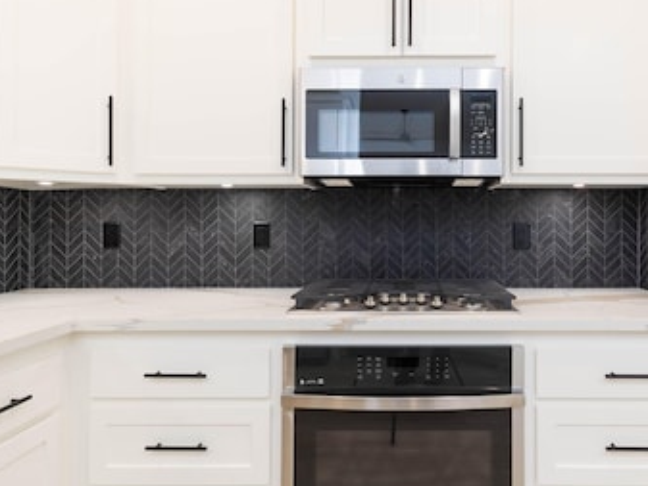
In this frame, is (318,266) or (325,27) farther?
(318,266)

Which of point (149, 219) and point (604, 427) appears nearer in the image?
point (604, 427)

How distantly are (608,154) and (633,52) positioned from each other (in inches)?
14.7

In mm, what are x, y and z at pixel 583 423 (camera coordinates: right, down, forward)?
(788, 550, 1888)

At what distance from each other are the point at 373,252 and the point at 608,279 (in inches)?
38.8

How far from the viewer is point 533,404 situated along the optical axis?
1914 mm

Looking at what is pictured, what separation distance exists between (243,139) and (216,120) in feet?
0.39

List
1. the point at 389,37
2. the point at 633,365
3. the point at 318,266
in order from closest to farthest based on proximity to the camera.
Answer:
1. the point at 633,365
2. the point at 389,37
3. the point at 318,266

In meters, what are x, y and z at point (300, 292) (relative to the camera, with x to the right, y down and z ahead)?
(-0.07, 0.17, 2.29)

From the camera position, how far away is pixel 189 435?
81.0 inches

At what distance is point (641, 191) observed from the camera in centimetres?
257

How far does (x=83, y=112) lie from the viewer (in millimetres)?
2390

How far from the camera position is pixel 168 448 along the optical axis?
2.05 metres

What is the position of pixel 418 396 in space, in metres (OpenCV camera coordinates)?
(0.29, 0.46, 1.95)

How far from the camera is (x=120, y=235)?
284 centimetres

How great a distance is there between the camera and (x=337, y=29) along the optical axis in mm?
2287

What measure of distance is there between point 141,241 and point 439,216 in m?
1.24

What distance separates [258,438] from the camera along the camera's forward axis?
2028 millimetres

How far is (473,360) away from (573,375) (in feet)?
1.01

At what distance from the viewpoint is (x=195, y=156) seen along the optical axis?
2.45m

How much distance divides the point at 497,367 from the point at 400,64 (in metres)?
1.09

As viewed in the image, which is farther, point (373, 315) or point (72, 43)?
point (72, 43)

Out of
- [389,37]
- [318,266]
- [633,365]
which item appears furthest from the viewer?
[318,266]
